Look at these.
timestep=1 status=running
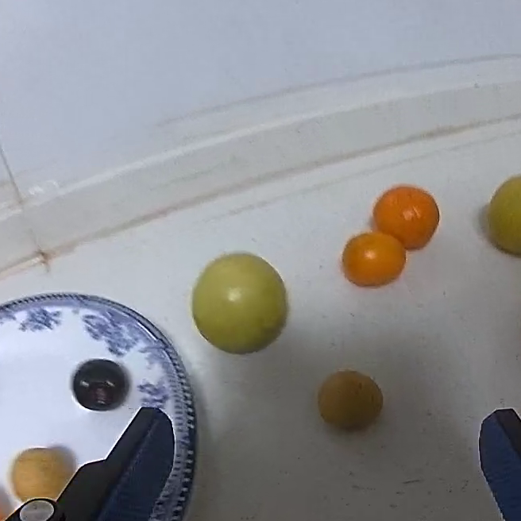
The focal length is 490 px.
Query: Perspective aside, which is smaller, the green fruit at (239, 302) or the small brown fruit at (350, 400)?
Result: the small brown fruit
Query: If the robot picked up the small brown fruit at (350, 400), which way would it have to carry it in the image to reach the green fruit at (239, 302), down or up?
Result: up
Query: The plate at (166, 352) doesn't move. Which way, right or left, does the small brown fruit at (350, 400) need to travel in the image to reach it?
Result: left
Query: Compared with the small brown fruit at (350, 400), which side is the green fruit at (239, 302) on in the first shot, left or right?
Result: left
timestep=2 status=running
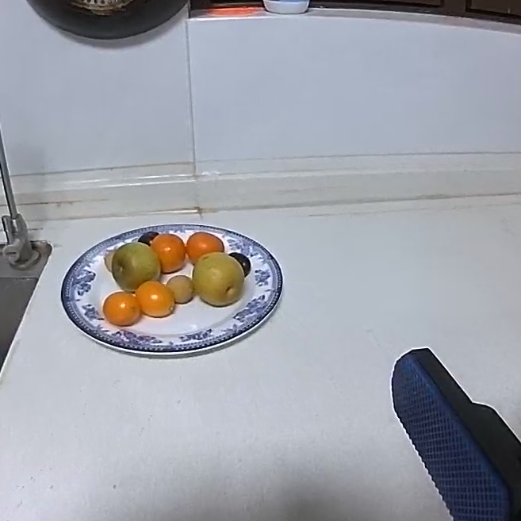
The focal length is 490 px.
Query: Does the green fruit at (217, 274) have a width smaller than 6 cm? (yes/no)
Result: yes
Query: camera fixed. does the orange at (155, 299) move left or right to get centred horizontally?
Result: right
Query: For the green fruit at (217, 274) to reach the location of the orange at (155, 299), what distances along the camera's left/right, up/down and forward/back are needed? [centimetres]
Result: 5.6 cm left; 2.2 cm down; 0.3 cm back
